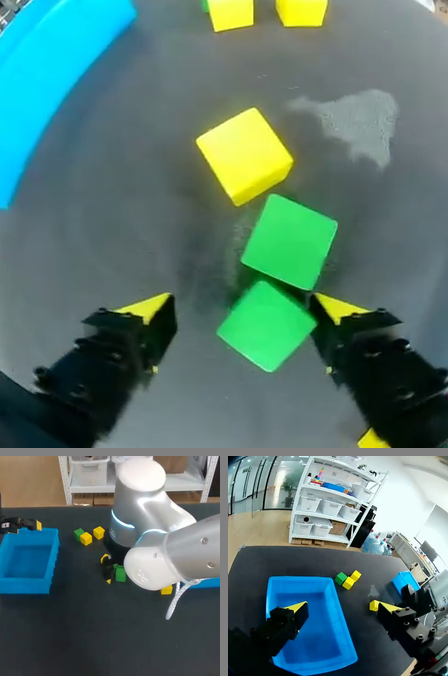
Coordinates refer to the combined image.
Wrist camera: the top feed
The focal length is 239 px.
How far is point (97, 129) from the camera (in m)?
0.130
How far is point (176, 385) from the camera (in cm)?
10.6
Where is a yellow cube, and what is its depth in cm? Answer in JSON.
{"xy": [244, 155], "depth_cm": 9.2}
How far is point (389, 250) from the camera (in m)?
0.111
